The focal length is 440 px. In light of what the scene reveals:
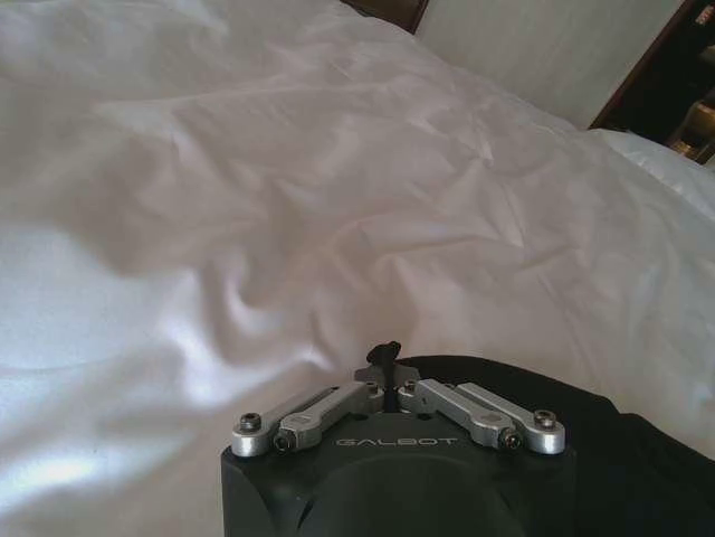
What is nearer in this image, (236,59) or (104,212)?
(104,212)

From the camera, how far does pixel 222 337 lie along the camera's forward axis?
192mm

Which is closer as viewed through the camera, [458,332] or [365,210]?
[458,332]

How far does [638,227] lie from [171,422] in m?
0.70

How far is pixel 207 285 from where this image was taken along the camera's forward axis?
0.662 feet

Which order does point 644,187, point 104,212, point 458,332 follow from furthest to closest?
point 644,187
point 458,332
point 104,212

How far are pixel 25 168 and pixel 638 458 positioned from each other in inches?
11.97

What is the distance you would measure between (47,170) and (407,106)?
0.52m

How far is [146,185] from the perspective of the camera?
0.22 meters

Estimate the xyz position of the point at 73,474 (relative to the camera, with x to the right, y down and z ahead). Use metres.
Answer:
(-0.091, 0.063, 0.138)

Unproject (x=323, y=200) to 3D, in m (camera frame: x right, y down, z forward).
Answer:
(-0.026, -0.052, 0.314)

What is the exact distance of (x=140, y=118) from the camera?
278 mm

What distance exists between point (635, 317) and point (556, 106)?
3.35 meters

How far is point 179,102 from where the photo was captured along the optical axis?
31.7cm

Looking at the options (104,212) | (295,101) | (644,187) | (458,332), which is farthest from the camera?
(644,187)

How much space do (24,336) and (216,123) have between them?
8.25 inches

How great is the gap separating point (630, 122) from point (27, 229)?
374.8 cm

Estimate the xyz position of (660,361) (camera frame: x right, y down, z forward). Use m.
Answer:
(0.248, 0.072, 0.360)

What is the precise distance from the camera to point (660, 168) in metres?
1.18

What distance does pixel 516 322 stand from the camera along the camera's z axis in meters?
0.30

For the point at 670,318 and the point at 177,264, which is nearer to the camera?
the point at 177,264

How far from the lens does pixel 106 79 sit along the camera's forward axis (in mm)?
300

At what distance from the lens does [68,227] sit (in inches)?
6.96
